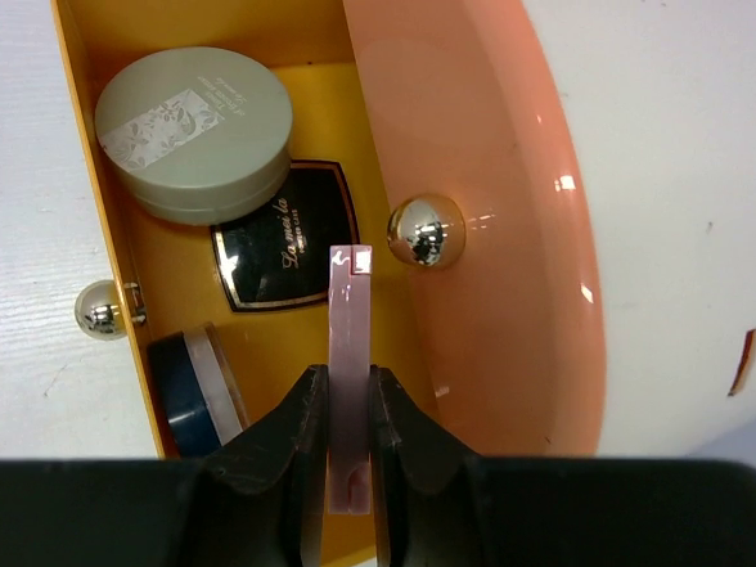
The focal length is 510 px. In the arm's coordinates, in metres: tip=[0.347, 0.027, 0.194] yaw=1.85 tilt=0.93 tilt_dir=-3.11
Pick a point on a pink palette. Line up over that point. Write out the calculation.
Pink palette: at (350, 310)
Spot straight below the gripper: (347, 377)
Offset right in the image: about -0.004 m
Offset up in the image: about 0.019 m
Image right, in the arm's axes = (cos(yaw), sin(yaw)) = (cos(1.85), sin(1.85)) = (-0.276, 0.961)
Image up, in the arm's axes = (-sin(yaw), cos(yaw)) = (-0.961, -0.276)
Move = offset right * image right + offset up * image up = -0.004 * (-0.276, 0.961) + 0.019 * (-0.961, -0.276) = (-0.017, -0.009) m
Goal = tip + move = (0.347, 0.027) + (-0.017, -0.009) = (0.330, 0.018) m
Length of the move = sqrt((-0.017)^2 + (-0.009)^2) = 0.019 m
Already lined up (within 0.02 m)? 0.019 < 0.02, so yes
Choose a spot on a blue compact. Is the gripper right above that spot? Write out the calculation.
Blue compact: at (192, 387)
Spot straight below the gripper: (347, 377)
Offset right in the image: about -0.044 m
Offset up in the image: about -0.006 m
Image right, in the arm's axes = (cos(yaw), sin(yaw)) = (cos(1.85), sin(1.85)) = (-0.276, 0.961)
Image up, in the arm's axes = (-sin(yaw), cos(yaw)) = (-0.961, -0.276)
Move = offset right * image right + offset up * image up = -0.044 * (-0.276, 0.961) + (-0.006) * (-0.961, -0.276) = (0.018, -0.041) m
Goal = tip + move = (0.347, 0.027) + (0.018, -0.041) = (0.365, -0.014) m
Length of the move = sqrt(0.018^2 + (-0.041)^2) = 0.045 m
Lined up (within 0.02 m)? 0.045 >= 0.02, so no
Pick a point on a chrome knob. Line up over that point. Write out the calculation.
Chrome knob: at (428, 230)
Spot straight below the gripper: (347, 377)
Offset right in the image: about 0.019 m
Offset up in the image: about 0.041 m
Image right, in the arm's axes = (cos(yaw), sin(yaw)) = (cos(1.85), sin(1.85)) = (-0.276, 0.961)
Image up, in the arm's axes = (-sin(yaw), cos(yaw)) = (-0.961, -0.276)
Move = offset right * image right + offset up * image up = 0.019 * (-0.276, 0.961) + 0.041 * (-0.961, -0.276) = (-0.045, 0.007) m
Goal = tip + move = (0.347, 0.027) + (-0.045, 0.007) = (0.302, 0.034) m
Length of the move = sqrt((-0.045)^2 + 0.007^2) = 0.046 m
Already lined up (within 0.02 m)? 0.046 >= 0.02, so no
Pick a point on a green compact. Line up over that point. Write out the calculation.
Green compact: at (194, 129)
Spot straight below the gripper: (347, 377)
Offset right in the image: about -0.044 m
Offset up in the image: about 0.090 m
Image right, in the arm's axes = (cos(yaw), sin(yaw)) = (cos(1.85), sin(1.85)) = (-0.276, 0.961)
Image up, in the arm's axes = (-sin(yaw), cos(yaw)) = (-0.961, -0.276)
Move = offset right * image right + offset up * image up = -0.044 * (-0.276, 0.961) + 0.090 * (-0.961, -0.276) = (-0.074, -0.067) m
Goal = tip + move = (0.347, 0.027) + (-0.074, -0.067) = (0.273, -0.040) m
Length of the move = sqrt((-0.074)^2 + (-0.067)^2) = 0.100 m
Already lined up (within 0.02 m)? 0.100 >= 0.02, so no
